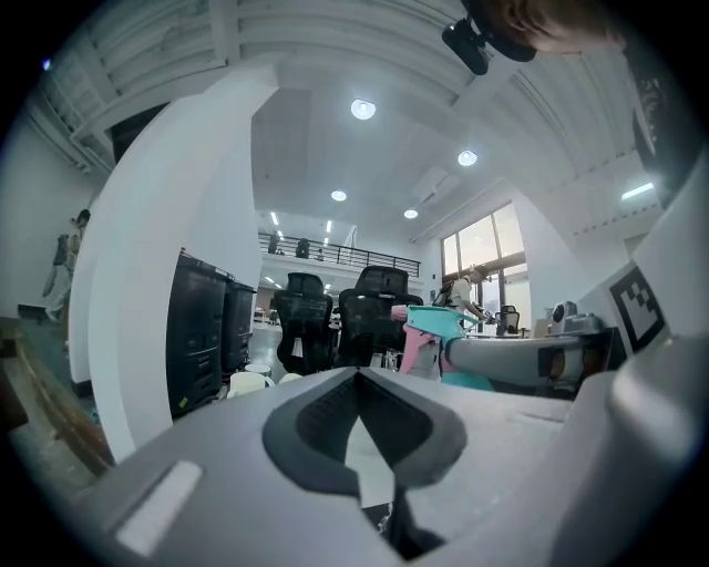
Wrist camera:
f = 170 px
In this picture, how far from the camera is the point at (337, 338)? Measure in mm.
roughly 1263 mm
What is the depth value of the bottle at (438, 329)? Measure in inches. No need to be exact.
roughly 6 in
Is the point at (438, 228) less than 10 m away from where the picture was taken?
yep
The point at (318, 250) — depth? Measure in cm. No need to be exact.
roughly 630 cm
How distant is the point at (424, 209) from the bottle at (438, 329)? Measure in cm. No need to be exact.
roughly 648 cm
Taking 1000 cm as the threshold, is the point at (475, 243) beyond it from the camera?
nope
